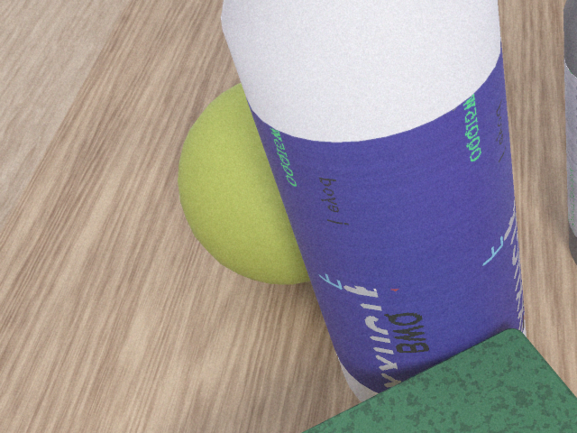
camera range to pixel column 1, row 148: 77.2 inches
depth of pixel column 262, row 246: 11.1 inches
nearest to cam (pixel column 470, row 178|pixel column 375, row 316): pixel column 470, row 178
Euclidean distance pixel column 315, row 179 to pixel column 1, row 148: 74.6 inches
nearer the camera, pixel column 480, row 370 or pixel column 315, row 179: pixel column 315, row 179
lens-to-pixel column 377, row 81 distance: 6.8 inches
